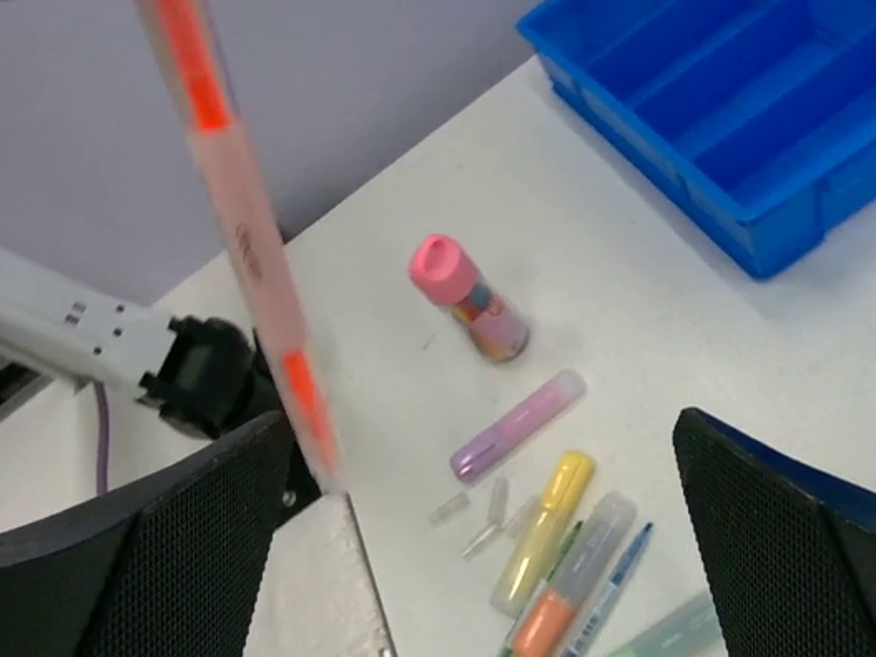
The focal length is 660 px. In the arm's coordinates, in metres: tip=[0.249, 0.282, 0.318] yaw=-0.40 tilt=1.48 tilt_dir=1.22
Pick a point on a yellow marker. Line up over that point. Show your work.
Yellow marker: pixel (546, 529)
Going straight down, the gripper lands at: (723, 624)
Gap right in the picture ≈ -0.102 m
Gap up in the picture ≈ 0.065 m
Picture right, in the arm's axes = (cos(yaw), sin(yaw)) = (cos(-0.40), sin(-0.40)) = (0.921, -0.389)
Picture up, in the arm's axes = (-sin(yaw), cos(yaw)) = (0.389, 0.921)
Move = gap right × picture right + gap up × picture up = -0.102 × (0.921, -0.389) + 0.065 × (0.389, 0.921) = (-0.069, 0.100) m
Goal = tip + move = (0.249, 0.282) + (-0.069, 0.100) = (0.180, 0.382) m
Distance to move = √((-0.069)² + 0.100²) = 0.121 m
Lined up already (within 0.02 m)? 0.121 ≥ 0.02, so no
